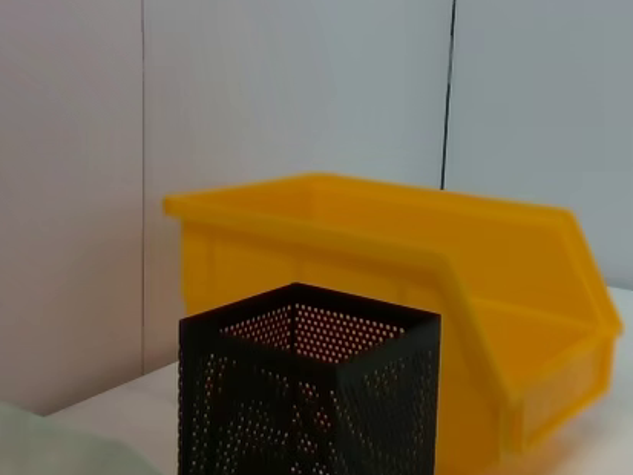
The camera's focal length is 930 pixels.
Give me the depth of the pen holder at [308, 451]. 12.1 in
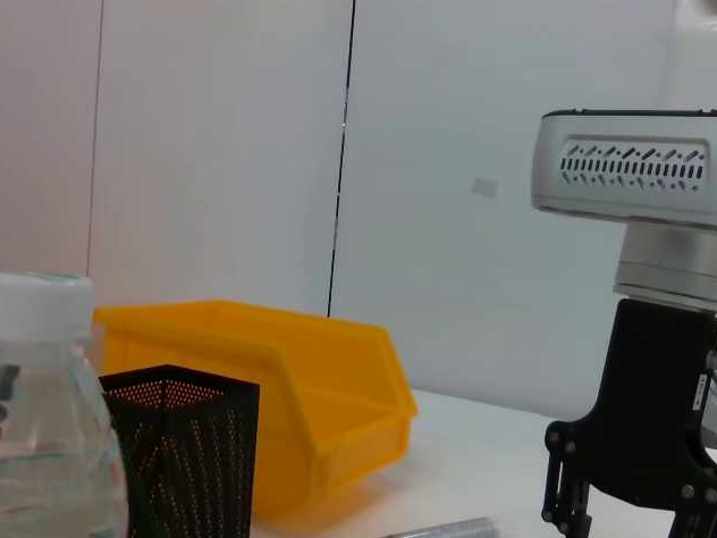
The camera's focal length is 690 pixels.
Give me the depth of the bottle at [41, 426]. 7.7 in
